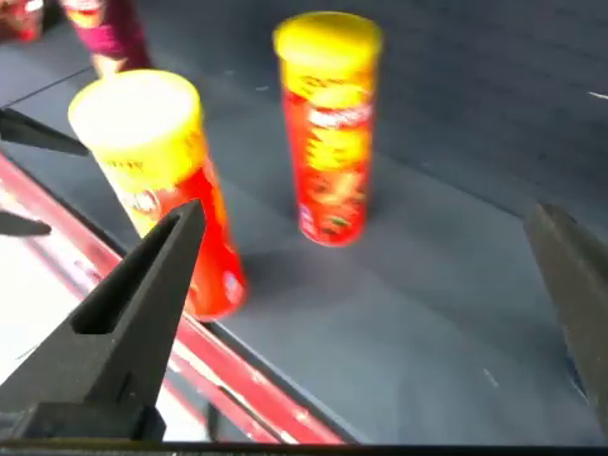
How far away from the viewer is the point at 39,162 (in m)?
0.53

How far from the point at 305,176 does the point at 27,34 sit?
67.9 centimetres

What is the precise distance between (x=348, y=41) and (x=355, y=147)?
8.0 centimetres

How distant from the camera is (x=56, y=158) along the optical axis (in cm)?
53.2

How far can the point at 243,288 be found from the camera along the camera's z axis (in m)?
0.38

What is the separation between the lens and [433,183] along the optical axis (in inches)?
18.80

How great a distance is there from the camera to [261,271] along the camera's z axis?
15.95 inches

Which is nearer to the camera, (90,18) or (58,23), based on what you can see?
(90,18)

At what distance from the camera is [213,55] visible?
24.46 inches

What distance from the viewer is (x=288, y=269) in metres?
0.41

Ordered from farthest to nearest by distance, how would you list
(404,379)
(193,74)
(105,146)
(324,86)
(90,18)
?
(193,74) > (90,18) > (404,379) > (324,86) > (105,146)

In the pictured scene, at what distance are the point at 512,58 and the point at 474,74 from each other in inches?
1.47

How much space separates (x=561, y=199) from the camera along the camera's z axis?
393 mm

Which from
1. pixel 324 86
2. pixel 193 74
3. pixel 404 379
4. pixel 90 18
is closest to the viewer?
pixel 324 86

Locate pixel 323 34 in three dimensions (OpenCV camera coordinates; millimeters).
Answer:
(14, -127, 272)

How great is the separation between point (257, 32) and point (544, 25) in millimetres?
339

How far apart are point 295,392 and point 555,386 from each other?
0.21 meters

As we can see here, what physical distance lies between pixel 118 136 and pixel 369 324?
251 mm

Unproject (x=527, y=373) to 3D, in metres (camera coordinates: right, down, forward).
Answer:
(0.185, 0.120, 0.329)

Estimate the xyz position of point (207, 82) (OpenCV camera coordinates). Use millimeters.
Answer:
(-144, -217, 631)

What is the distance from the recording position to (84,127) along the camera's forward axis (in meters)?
0.22

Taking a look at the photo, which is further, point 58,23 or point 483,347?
point 58,23

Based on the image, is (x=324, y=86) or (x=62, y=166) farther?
(x=62, y=166)
